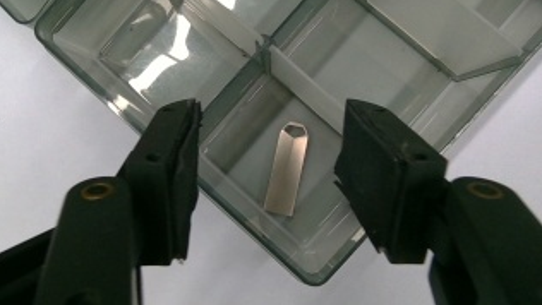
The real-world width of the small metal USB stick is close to 1.1 centimetres.
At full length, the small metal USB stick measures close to 3.8 centimetres.
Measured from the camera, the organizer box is 15.9 centimetres away.
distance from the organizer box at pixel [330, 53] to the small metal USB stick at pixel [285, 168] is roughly 5.2 centimetres
